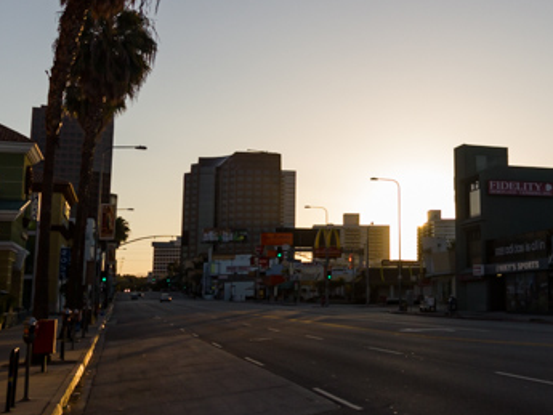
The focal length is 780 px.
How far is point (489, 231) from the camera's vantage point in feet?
195

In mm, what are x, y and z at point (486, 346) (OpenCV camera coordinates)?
(6016, 3994, 21649)

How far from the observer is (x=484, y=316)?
52421 millimetres

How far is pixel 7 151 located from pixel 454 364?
33.5m

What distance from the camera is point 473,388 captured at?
43.0 ft

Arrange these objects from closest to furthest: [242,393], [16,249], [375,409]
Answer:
[375,409], [242,393], [16,249]

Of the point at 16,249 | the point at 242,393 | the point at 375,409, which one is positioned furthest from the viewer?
the point at 16,249

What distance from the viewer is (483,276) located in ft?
197

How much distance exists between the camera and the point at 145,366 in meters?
22.3

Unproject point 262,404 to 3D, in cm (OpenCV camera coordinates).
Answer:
(-15, 327, 1341)

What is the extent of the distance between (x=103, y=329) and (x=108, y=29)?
18238 mm

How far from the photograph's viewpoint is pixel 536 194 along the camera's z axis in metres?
60.0

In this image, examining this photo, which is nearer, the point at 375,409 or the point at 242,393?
the point at 375,409

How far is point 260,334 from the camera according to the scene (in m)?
32.9

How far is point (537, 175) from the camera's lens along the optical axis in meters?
60.3

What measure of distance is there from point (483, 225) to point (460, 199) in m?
6.01

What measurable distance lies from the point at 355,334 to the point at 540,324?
14370mm

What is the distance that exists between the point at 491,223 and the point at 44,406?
50194 mm

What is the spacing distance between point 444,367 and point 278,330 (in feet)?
60.0

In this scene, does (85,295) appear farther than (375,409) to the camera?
Yes

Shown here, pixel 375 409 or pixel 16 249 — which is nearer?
pixel 375 409

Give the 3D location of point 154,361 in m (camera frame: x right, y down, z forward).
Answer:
(-3.25, 4.34, 23.49)

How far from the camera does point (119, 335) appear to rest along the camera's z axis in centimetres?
3846
